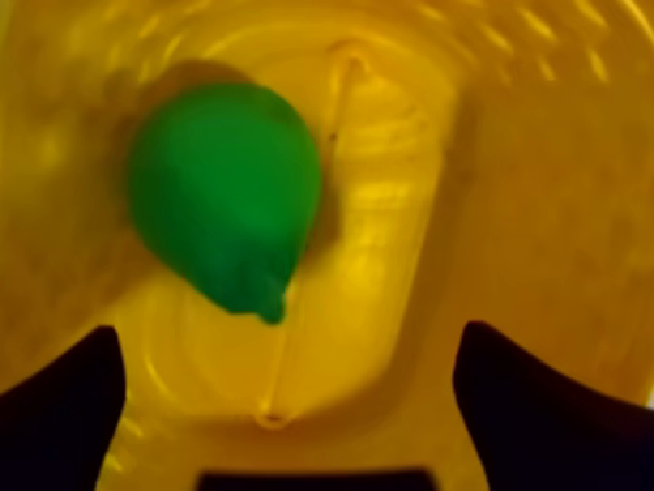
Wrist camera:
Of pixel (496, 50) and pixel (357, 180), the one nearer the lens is pixel (496, 50).
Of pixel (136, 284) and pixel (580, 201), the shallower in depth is pixel (580, 201).
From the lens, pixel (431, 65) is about 19 cm away.
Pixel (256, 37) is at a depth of 17 cm.
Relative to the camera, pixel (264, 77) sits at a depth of 18 cm.
